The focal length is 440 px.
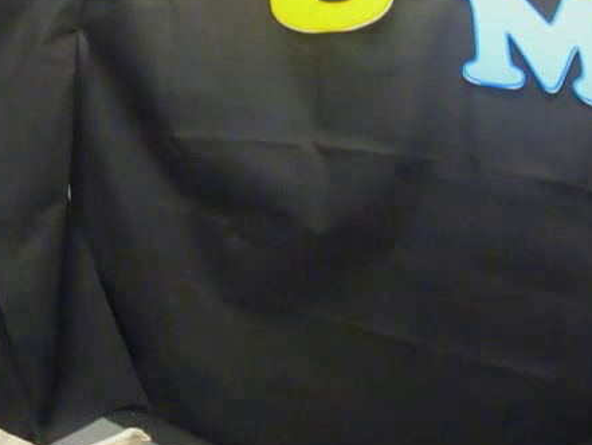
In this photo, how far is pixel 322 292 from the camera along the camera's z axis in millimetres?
756

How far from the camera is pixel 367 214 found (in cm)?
72.8

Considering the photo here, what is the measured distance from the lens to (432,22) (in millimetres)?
669

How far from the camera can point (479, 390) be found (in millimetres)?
667

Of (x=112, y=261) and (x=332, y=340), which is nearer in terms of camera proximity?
(x=332, y=340)

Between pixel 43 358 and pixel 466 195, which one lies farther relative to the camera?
pixel 43 358

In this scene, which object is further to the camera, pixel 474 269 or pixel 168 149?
pixel 168 149

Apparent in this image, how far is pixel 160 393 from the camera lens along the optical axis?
898 millimetres

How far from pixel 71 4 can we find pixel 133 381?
44.80 inches

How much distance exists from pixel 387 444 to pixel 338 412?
12.5 cm

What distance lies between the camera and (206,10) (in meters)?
0.807

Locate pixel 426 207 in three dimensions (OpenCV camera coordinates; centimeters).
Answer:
(21.7, -3.5, 69.6)

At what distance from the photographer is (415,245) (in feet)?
2.308

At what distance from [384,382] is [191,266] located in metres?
0.456

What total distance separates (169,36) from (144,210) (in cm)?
44.8

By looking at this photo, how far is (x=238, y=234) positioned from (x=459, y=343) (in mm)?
461

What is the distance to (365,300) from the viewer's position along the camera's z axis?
0.732 metres

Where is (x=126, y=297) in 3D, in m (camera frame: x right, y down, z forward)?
(-0.387, 0.191, 0.915)

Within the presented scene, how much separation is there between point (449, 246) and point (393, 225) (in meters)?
0.101

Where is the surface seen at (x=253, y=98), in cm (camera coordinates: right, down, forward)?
(-6.8, -26.8, 78.7)

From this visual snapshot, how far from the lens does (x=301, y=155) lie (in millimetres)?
762
